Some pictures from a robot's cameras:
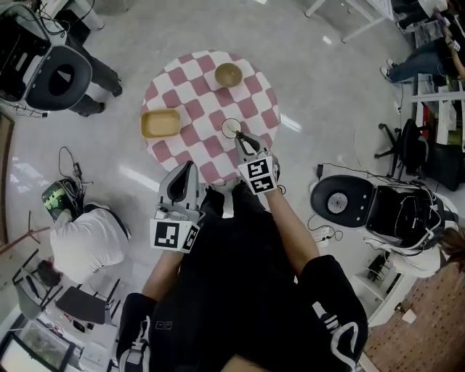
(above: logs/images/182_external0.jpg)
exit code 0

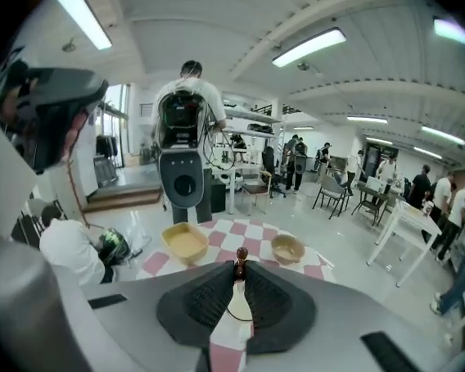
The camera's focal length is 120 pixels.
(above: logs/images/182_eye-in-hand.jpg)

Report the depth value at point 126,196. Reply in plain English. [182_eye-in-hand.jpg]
The depth at point 126,196 is 2.26 m.
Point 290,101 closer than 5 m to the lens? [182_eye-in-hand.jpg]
Yes
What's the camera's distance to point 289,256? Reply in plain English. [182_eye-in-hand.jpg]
The range from the camera to point 289,256 is 0.37 m.
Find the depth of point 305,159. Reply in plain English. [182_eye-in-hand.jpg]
The z-distance from the camera to point 305,159 is 2.74 m.
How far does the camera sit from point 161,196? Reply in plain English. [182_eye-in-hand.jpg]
Point 161,196 has a depth from the camera of 2.53 m.
